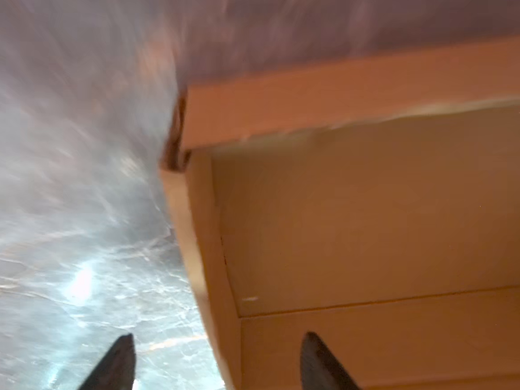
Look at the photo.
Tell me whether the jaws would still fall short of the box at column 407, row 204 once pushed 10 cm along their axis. No.
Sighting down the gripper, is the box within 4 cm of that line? No.
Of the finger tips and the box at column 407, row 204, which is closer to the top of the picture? The box at column 407, row 204.
